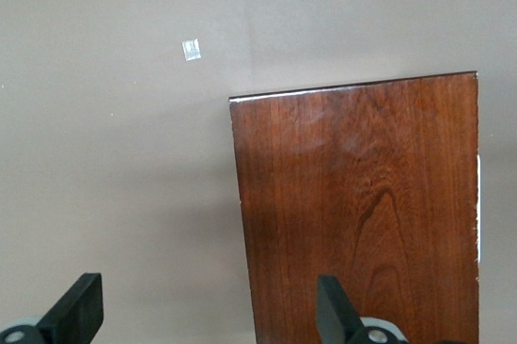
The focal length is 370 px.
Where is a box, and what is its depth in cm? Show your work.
Location: (363, 217)
Endpoints: (244, 235), (478, 209)
Size in the image = √((478 − 244)² + (235 − 209)²) = 235 px
Actual size ≈ 25.5 cm
Depth = focal length × actual size / size in the image = 370 × 25.5 / 235 = 40.1 cm
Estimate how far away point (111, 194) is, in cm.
61.2
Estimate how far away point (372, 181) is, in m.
0.387
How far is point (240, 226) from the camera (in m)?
0.616
